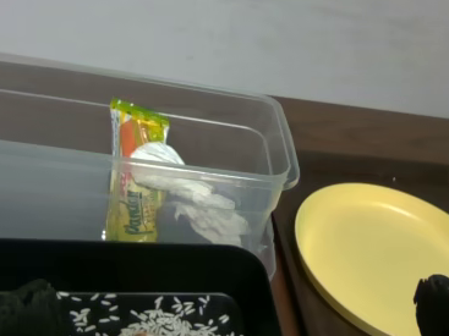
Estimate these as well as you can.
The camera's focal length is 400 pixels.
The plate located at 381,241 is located 0.308 metres from the end effector's fingertips.
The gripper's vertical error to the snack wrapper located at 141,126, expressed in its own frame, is 0.054 metres down.
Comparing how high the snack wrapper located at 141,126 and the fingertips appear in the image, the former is higher.
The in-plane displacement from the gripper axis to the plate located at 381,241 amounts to 0.136 metres to the right and 0.159 metres down.
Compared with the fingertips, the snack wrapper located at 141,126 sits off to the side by 0.081 metres to the left.
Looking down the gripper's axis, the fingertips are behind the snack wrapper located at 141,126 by 0.249 metres.
